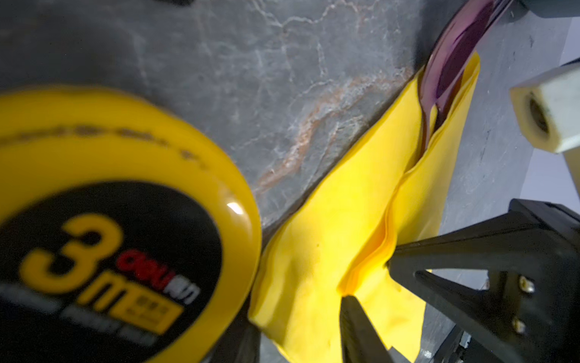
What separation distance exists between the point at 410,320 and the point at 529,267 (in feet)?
0.270

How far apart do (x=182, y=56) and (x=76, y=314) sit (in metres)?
0.053

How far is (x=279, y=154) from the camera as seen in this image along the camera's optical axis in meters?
0.089

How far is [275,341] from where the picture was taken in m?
0.102

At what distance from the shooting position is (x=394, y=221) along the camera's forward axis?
14.8 cm

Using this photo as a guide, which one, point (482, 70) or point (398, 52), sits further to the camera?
point (482, 70)

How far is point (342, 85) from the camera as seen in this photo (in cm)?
10.0

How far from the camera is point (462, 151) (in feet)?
0.686

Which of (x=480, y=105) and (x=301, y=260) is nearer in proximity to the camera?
(x=301, y=260)

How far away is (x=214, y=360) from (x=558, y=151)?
0.498 ft

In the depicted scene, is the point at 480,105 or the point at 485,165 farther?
the point at 485,165

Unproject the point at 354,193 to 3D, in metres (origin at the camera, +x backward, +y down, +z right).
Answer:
(-0.118, 0.005, 0.030)

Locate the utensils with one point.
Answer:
(458, 47)

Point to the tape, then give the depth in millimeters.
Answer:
(85, 251), 38 millimeters

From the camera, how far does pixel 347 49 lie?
3.81 inches

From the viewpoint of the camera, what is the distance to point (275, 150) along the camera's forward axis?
8.8cm

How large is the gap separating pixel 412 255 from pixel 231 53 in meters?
0.138

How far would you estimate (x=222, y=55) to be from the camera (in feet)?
0.223

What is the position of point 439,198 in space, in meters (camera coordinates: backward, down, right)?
(-0.173, 0.010, 0.102)
